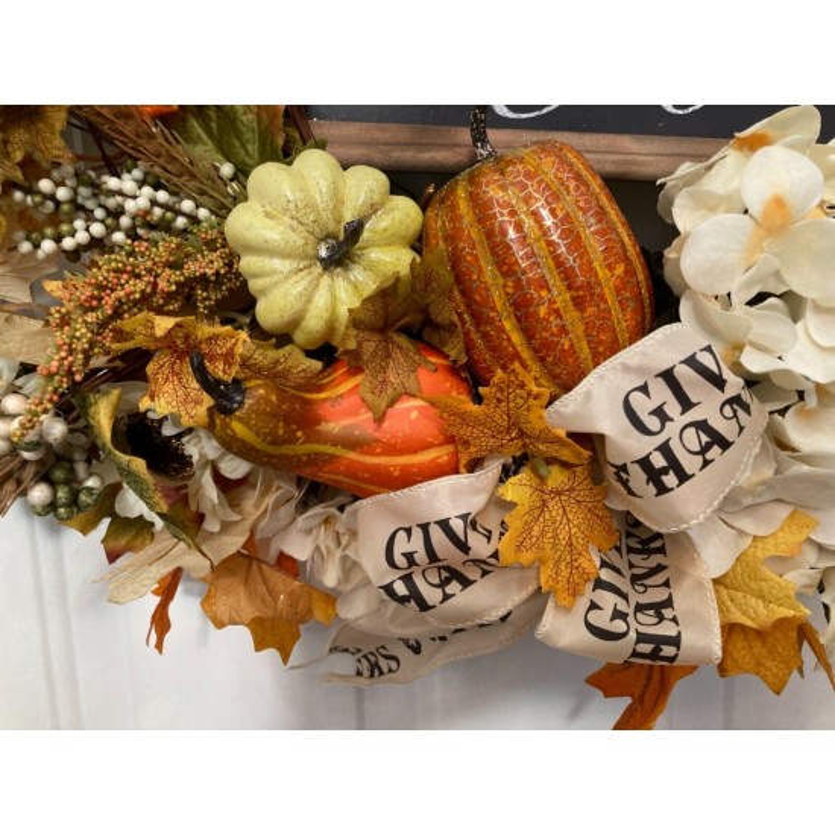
camera-to-orange berry cluster distance: 19.8 in.
camera depth of the printed ribbon seen at (636, 583): 21.6 in.
pixel (8, 284) distance to camera: 20.9 in.
sensor-to-striped orange gourd seen at (539, 261) distance: 19.9 in.
depth at the wooden frame: 21.9 in.
